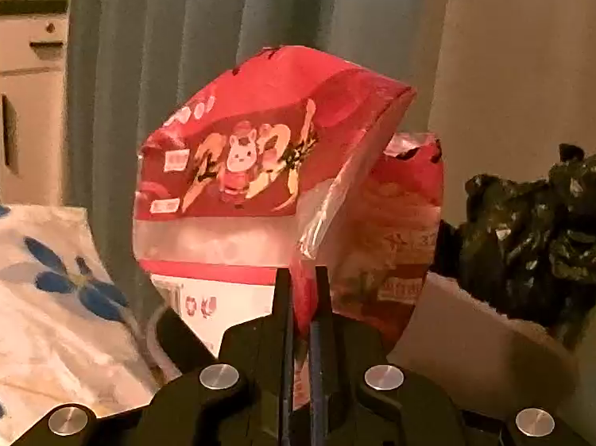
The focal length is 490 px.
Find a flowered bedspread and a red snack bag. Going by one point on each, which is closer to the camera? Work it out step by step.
Flowered bedspread: at (18, 349), depth ≈ 24.1 cm
Red snack bag: at (248, 178), depth ≈ 14.2 cm
Comparison: 14.2 < 24.1
Closer to the camera: red snack bag
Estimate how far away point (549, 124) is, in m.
0.356
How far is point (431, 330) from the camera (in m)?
0.384
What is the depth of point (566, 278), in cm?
15.9
